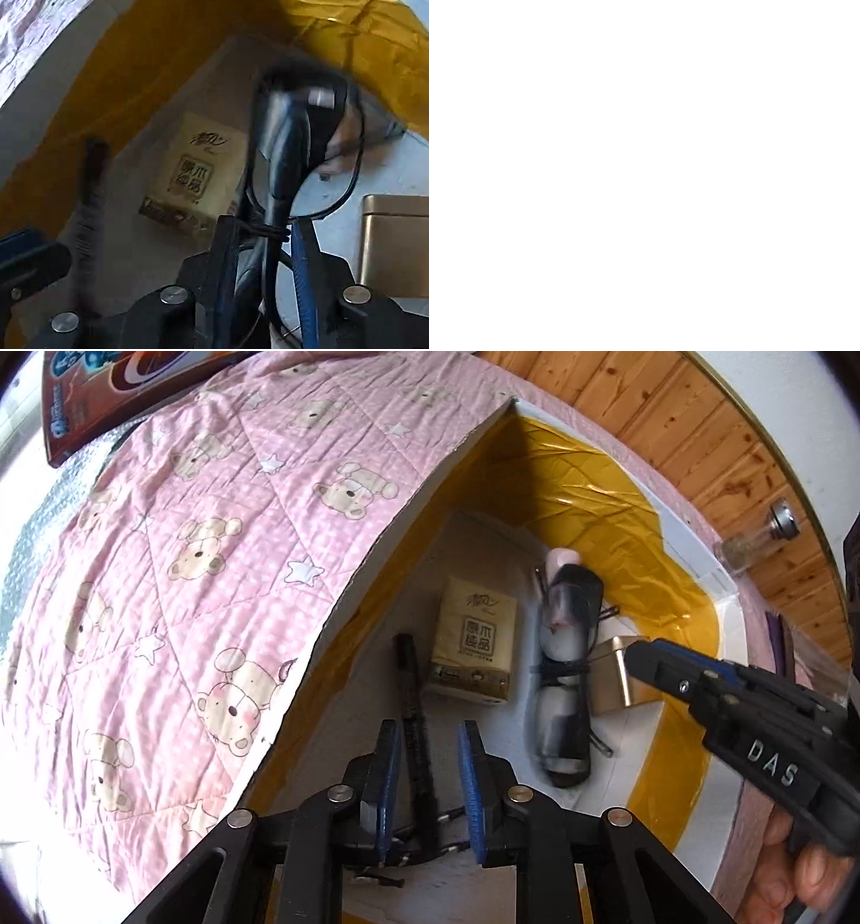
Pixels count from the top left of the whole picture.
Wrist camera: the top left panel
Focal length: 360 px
camera-to-gold tin at (405, 242) distance:
0.153m
the spot at pixel (295, 239) depth from viewpoint:
0.109m
distance from camera to the spot at pixel (415, 121):
0.187m
the spot at pixel (118, 175) depth from viewpoint:
0.255m
the gold tin at (405, 242)–the spot at pixel (311, 315) distance:
0.102m
the spot at pixel (158, 39) depth from viewpoint:
0.204m
closer: the spot at pixel (311, 315) or the spot at pixel (389, 31):
the spot at pixel (311, 315)
